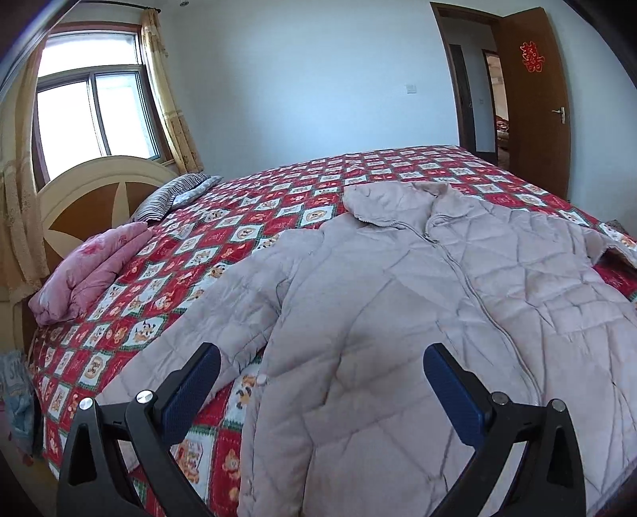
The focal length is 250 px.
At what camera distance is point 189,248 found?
62.2 cm

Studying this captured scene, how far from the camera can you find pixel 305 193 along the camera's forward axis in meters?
0.785

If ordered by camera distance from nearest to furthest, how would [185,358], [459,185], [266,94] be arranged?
[185,358] < [459,185] < [266,94]

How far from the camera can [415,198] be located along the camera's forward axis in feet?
1.637

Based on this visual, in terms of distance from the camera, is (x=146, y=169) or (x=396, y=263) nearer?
(x=396, y=263)

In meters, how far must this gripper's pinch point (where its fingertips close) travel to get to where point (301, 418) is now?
0.084

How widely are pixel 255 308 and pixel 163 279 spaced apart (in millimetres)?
357

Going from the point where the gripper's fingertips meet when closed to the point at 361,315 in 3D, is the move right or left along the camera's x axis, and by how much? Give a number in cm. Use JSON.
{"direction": "right", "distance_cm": 3.7}

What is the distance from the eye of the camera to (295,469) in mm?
134

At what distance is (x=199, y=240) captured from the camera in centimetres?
64.2

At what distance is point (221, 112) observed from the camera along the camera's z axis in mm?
1904

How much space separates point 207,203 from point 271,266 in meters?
0.928

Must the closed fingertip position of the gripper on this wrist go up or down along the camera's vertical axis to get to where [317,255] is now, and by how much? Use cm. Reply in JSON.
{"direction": "up", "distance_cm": 6.0}

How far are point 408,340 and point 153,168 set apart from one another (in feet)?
6.251

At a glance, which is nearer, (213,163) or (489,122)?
(213,163)

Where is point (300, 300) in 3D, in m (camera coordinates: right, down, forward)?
(-0.022, 0.029, 0.265)

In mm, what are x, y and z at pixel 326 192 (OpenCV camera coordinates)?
(16, -259, 745)

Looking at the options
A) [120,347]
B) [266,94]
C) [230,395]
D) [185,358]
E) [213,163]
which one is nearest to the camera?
[230,395]

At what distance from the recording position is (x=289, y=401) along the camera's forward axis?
17.8cm

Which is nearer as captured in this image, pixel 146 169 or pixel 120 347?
pixel 120 347

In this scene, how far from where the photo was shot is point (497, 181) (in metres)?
0.585

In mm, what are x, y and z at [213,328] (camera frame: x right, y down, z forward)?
(-147, 74, 308)

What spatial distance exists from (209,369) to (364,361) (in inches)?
5.04

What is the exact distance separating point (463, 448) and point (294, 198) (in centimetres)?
77.8

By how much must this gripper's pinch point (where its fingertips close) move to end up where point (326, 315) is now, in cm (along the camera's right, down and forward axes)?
(0.5, 0.5, 10.4)

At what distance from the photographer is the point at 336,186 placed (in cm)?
79.0

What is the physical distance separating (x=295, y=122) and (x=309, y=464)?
2.420 metres
